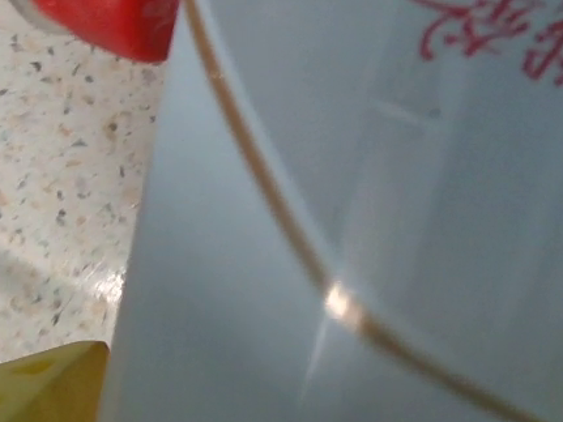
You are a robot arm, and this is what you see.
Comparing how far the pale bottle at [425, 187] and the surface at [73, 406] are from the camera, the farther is the surface at [73, 406].
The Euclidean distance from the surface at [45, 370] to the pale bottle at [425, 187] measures 6.9 centimeters.
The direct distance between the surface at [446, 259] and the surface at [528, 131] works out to 1.2 centimeters.
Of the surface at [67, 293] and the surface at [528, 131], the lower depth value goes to the surface at [528, 131].
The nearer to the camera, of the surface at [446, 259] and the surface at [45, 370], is the surface at [446, 259].
